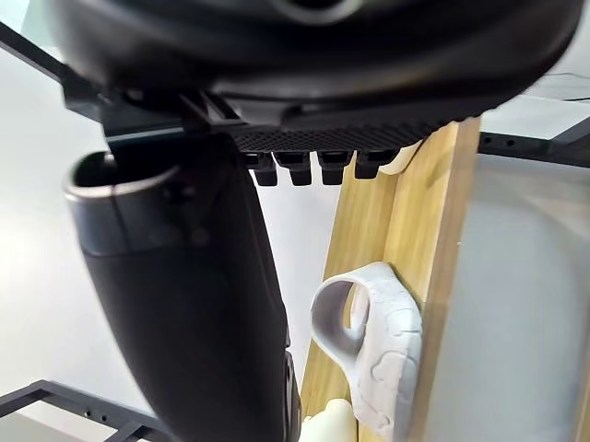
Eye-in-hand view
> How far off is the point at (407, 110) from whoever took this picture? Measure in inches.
2.0 inches
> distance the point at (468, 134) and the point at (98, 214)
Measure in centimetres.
18.3 centimetres
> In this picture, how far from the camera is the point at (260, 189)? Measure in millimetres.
446 millimetres
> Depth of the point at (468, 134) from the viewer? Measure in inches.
6.4 inches
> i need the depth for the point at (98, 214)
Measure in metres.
0.047 metres
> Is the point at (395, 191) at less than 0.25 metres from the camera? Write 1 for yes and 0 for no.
0
